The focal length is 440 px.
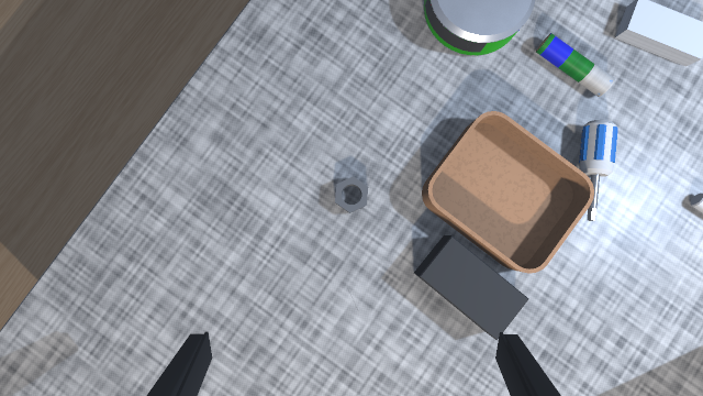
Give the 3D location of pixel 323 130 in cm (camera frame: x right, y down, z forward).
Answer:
(-2.4, -5.7, 37.4)

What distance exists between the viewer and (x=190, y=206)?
36.8cm

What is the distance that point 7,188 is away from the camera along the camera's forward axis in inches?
43.11

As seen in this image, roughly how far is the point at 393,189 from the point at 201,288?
178 mm

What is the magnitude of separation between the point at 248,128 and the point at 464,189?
187 mm

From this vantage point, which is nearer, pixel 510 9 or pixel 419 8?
pixel 510 9

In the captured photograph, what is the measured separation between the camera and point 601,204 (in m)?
0.37

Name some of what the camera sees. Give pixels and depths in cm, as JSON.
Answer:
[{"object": "box", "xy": [471, 286], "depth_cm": 33.8}, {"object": "battery", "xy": [576, 65], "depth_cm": 36.4}, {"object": "tray", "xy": [508, 193], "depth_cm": 37.0}, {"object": "nut", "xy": [356, 184], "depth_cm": 35.8}, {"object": "screwdriver", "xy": [598, 155], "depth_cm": 35.1}, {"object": "block", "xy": [662, 32], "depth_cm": 36.7}]

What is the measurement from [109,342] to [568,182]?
39.9 centimetres

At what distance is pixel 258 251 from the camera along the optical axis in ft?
1.20

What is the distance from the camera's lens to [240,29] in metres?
0.38

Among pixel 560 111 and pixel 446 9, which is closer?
pixel 446 9

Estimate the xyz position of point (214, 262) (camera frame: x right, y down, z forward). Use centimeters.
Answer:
(-11.3, 5.3, 36.6)

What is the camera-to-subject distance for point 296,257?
36.7cm

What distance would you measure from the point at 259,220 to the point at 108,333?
152 mm

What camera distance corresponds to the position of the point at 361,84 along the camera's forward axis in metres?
0.38

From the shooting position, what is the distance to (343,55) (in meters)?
0.38
